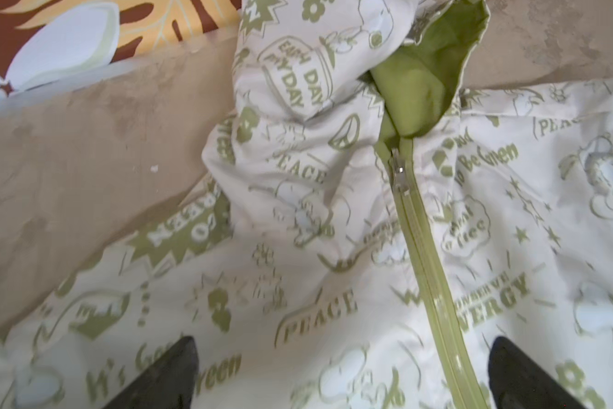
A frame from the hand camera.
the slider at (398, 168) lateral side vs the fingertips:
right
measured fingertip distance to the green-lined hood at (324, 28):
17 centimetres
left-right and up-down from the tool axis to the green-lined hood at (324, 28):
left 1 centimetre / up 8 centimetres
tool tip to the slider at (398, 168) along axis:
13 centimetres
